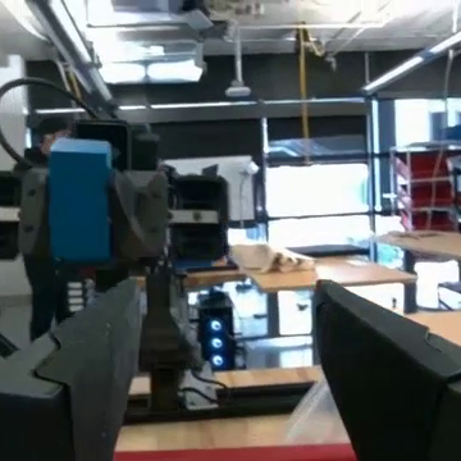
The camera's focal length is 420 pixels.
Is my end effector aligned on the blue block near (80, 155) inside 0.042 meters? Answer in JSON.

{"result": false}

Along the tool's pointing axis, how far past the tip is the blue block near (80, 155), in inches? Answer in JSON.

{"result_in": 4.5}

